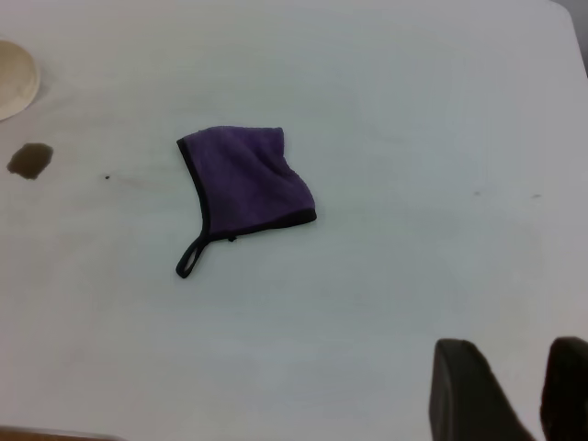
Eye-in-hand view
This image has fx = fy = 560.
The stain near (29, 161) width? (Unit: inches) Return JSON.
=> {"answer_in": 1.6}
Give me the depth of the stain near (29, 161). (Unit: inches) Return JSON.
=> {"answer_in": 22.6}
